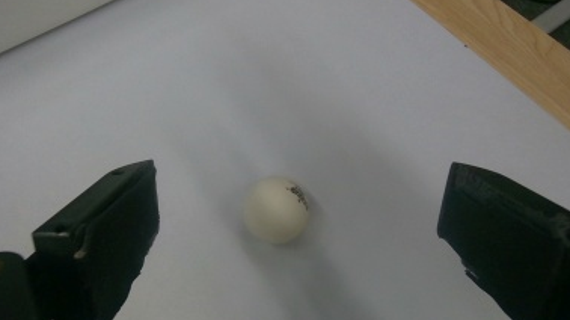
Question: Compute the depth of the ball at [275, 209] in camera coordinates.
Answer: 18.3 cm

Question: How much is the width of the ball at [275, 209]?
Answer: 3.7 cm

